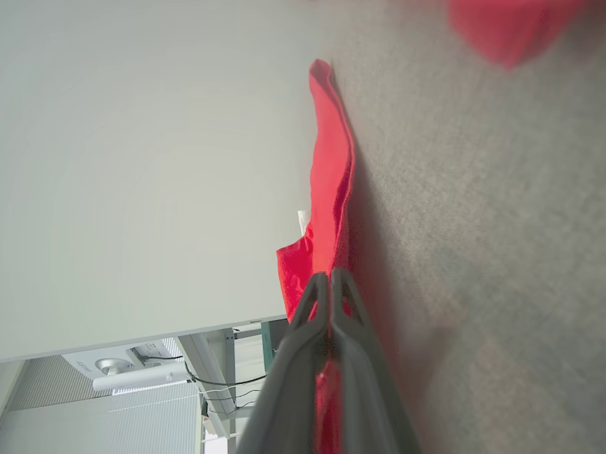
Checking: how far is the spot at pixel (149, 190) from my camera right now (inches)?
Answer: Around 27.5 inches
Give the 3D distance separating the spot at pixel (112, 226) and the spot at pixel (85, 221). Report lengths in inches.
Answer: Around 2.0 inches
does the spot at pixel (138, 69) exceed 40 inches in distance from the camera
Answer: Nope
If you measured from the camera, would the spot at pixel (146, 291) or the spot at pixel (281, 156) be closer?
Answer: The spot at pixel (281, 156)
Along the viewing direction, how far away is the spot at pixel (112, 226) (inches)?
Answer: Around 28.9 inches
